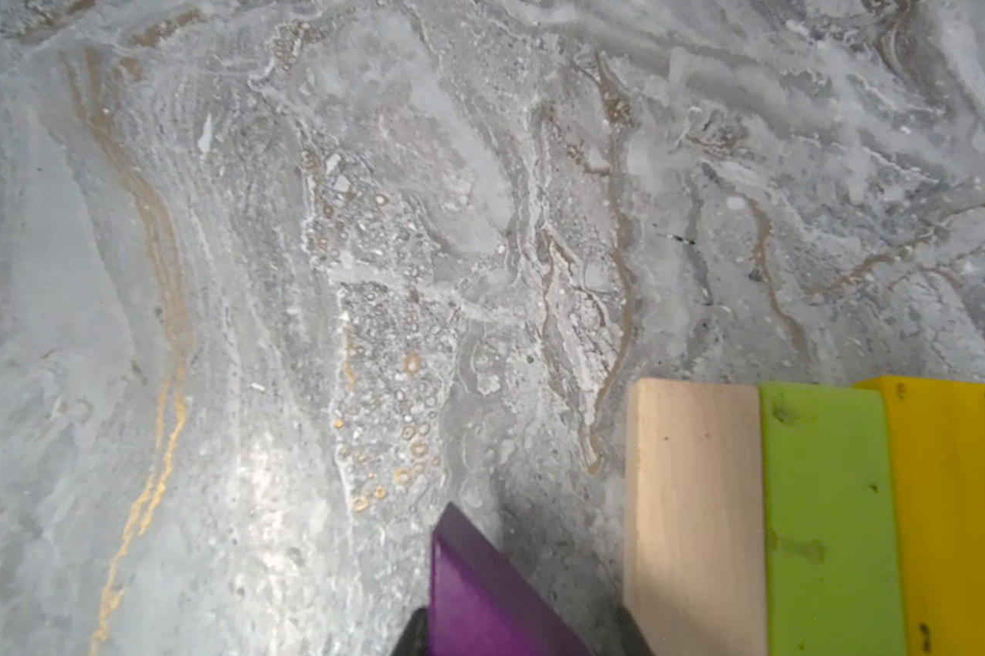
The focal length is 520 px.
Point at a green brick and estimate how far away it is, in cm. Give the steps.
Location: (837, 632)
Opposite edges: (766, 540), (896, 535)
Apparent size = sqrt((896 - 766)^2 + (540 - 535)^2) = 130 px
True size: about 3.0 cm
Depth = focal length * true size / apparent size = 520 * 3.0 / 130 = 12.0 cm
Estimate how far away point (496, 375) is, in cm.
13.4
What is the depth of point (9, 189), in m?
0.141
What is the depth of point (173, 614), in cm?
11.9
